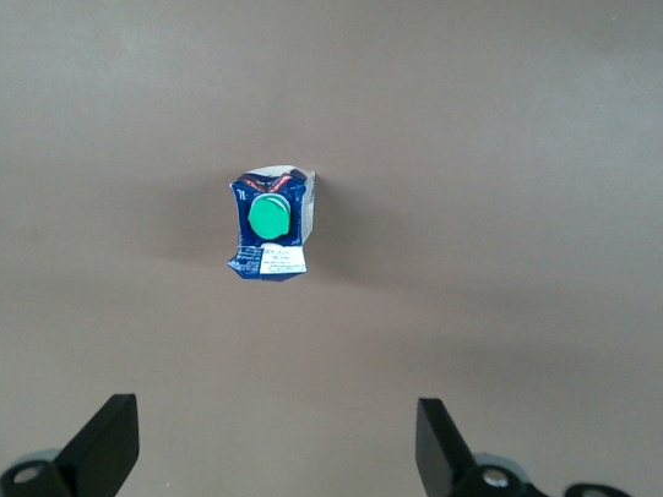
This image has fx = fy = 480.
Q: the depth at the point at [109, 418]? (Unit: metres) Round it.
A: Maybe 0.13 metres.
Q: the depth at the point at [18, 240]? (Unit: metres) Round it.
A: Maybe 0.55 metres.
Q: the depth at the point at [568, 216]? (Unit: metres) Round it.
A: Maybe 0.55 metres.
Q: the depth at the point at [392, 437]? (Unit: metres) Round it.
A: Maybe 0.61 metres.
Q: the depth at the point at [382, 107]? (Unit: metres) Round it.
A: Maybe 0.53 metres.
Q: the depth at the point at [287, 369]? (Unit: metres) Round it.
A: Maybe 0.59 metres.
